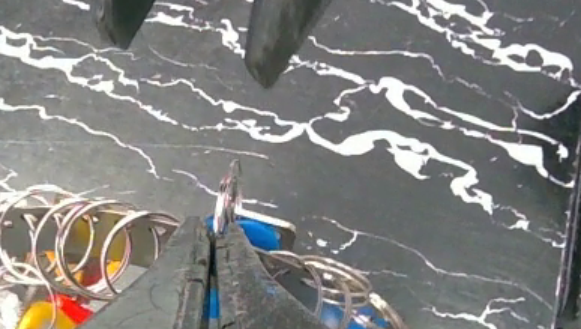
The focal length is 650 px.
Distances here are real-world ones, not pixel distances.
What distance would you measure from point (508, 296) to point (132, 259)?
0.536 feet

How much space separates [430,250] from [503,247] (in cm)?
3.5

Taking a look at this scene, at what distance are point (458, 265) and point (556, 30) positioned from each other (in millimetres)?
190

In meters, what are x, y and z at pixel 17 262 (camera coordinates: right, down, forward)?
(-0.114, 0.041, 0.261)

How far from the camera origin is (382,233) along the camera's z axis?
307mm

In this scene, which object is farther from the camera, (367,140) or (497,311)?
(367,140)

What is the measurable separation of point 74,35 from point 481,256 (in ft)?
0.820

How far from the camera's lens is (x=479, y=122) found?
0.358 m

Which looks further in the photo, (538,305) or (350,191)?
(350,191)

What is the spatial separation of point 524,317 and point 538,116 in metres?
0.125

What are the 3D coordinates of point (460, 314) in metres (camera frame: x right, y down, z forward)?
(0.071, 0.064, 0.286)

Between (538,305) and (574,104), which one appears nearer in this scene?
(538,305)

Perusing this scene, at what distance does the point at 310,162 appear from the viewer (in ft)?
1.077

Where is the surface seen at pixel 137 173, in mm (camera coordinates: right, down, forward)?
(-75, 4, 312)

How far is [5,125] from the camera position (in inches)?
12.65

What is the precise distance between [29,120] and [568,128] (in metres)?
0.286

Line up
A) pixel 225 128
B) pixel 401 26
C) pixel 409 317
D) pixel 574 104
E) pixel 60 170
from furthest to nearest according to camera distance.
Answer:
pixel 401 26 > pixel 574 104 > pixel 225 128 > pixel 60 170 > pixel 409 317

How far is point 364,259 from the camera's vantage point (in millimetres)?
298

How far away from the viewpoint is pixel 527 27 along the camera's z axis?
41.4cm

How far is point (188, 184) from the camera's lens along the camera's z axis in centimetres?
31.2

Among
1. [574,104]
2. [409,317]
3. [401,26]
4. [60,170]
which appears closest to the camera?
[409,317]

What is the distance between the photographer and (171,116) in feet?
1.108

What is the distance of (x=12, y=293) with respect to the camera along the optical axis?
0.263 m
